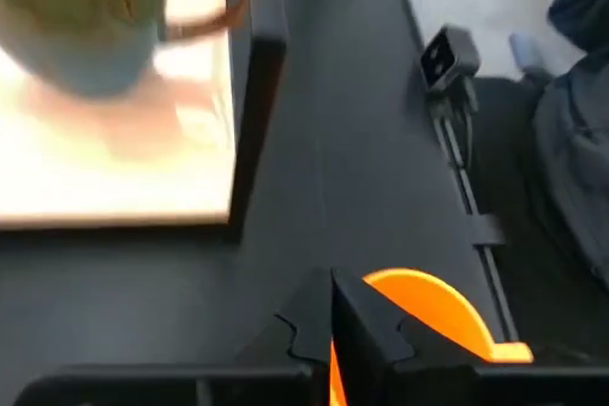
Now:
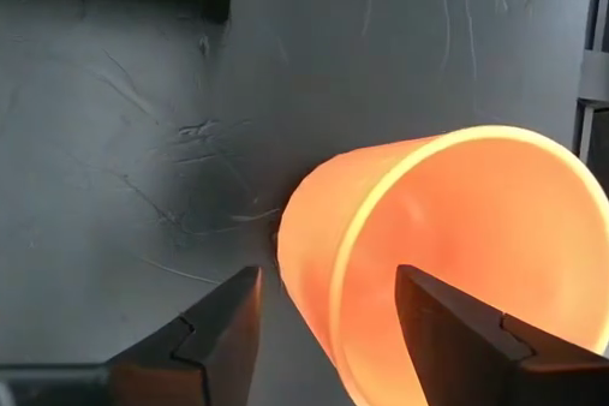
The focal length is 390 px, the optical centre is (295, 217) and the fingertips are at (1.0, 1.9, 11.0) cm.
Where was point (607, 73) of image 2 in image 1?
[488, 226]
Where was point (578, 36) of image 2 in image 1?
[459, 208]
